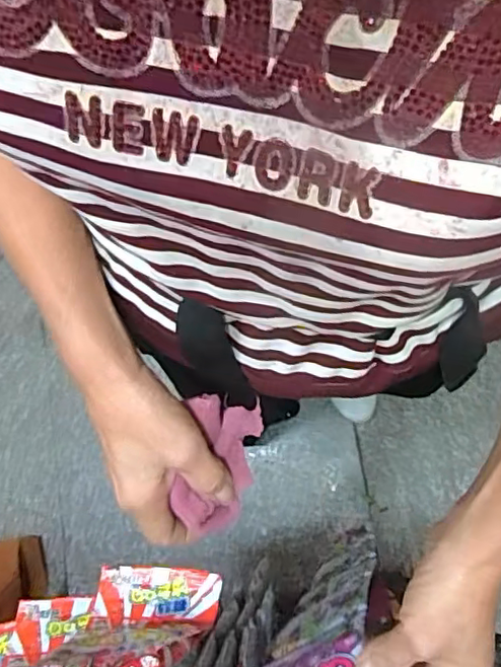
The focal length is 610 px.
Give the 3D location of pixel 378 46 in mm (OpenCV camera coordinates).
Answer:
(35, -78, 162)

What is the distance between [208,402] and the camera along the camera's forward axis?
409 mm

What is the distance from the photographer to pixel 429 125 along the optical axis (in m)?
0.168

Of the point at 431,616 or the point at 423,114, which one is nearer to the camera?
the point at 423,114

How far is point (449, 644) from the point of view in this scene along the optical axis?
0.333 meters

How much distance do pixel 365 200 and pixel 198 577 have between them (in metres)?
0.368

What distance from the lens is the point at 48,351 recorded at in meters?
1.319

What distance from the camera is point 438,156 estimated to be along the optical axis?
172mm

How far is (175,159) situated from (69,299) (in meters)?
0.178

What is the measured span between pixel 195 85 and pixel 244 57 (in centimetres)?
1.9

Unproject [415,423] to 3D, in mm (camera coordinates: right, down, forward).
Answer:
(336, 182, 1202)

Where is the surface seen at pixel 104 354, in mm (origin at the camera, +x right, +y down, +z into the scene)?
(-84, 12, 368)

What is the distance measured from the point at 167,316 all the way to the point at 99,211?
0.408 ft

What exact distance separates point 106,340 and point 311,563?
931 millimetres

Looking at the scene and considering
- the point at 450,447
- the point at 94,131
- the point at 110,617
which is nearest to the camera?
the point at 94,131

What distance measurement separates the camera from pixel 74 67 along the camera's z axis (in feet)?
0.626

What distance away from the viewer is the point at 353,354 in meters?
0.352

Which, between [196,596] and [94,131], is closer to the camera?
[94,131]

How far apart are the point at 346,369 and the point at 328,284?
125mm

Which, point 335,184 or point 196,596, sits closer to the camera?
point 335,184

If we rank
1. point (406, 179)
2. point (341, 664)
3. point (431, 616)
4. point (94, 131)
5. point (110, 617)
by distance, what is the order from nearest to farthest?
point (406, 179), point (94, 131), point (431, 616), point (341, 664), point (110, 617)

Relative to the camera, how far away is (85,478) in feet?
4.154

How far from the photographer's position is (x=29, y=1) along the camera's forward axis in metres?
0.180
